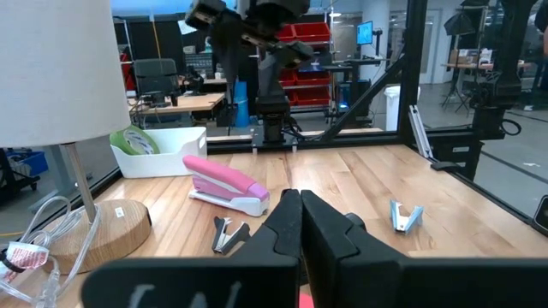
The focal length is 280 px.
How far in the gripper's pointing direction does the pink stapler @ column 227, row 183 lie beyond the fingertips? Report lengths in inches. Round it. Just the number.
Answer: 13
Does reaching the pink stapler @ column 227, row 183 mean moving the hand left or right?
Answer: left
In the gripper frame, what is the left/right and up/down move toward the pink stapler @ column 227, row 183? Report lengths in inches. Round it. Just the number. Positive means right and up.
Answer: -4, -6
